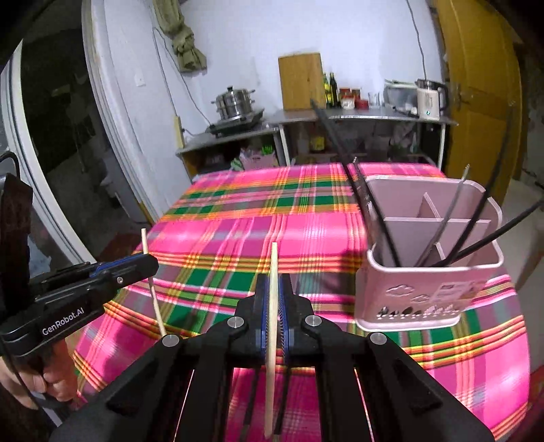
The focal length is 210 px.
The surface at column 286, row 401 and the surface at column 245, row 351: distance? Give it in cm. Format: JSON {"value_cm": 16.3}
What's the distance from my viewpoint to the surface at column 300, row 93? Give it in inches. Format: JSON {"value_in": 49.4}
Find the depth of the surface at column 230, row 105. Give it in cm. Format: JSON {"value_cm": 117.2}
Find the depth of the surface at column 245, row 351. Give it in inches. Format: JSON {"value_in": 2.6}
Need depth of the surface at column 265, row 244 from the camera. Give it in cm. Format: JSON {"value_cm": 34.7}
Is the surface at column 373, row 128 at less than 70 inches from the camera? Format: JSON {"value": true}
